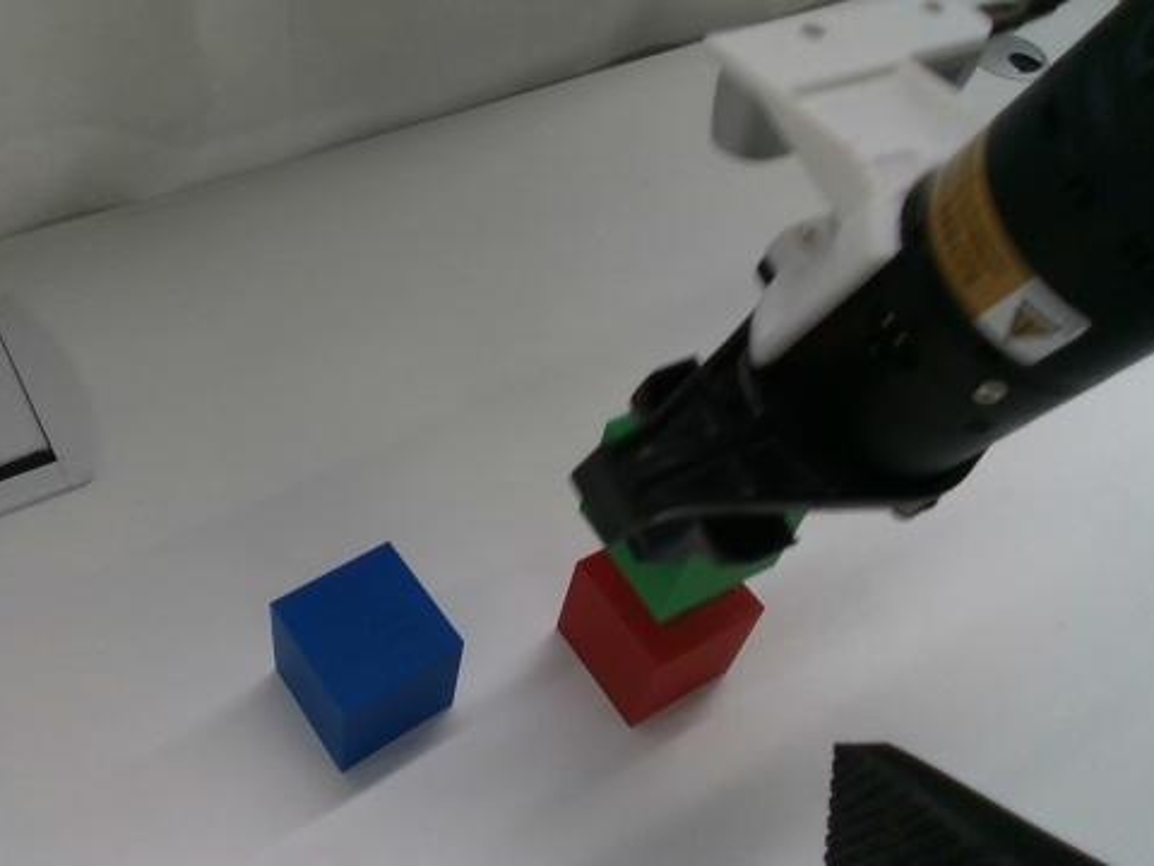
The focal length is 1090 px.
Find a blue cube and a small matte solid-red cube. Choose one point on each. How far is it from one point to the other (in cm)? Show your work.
Blue cube: at (366, 638), depth ≈ 36.6 cm
Small matte solid-red cube: at (647, 660), depth ≈ 36.7 cm
Difference in the image plane ≈ 9.5 cm
Depth difference = 36.7 - 36.6 = 0.1 cm
Distance = sqrt(difference in the image plane^2 + depth difference^2) = sqrt(9.5^2 + 0.1^2) = 9.5 cm
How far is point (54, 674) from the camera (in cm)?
41.2
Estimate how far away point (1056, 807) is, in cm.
38.5
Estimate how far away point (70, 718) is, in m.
0.403
